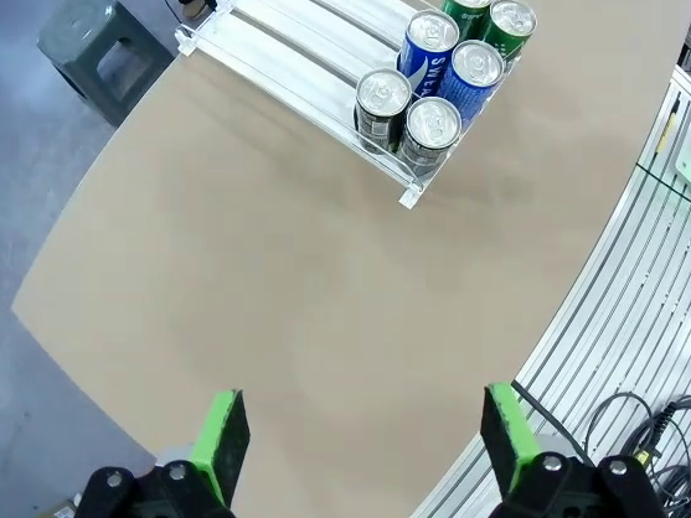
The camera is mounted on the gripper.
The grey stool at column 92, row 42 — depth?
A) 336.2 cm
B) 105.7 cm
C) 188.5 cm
B) 105.7 cm
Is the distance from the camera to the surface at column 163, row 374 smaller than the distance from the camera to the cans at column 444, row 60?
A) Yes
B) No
B) No
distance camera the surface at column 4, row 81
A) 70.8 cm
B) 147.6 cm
B) 147.6 cm
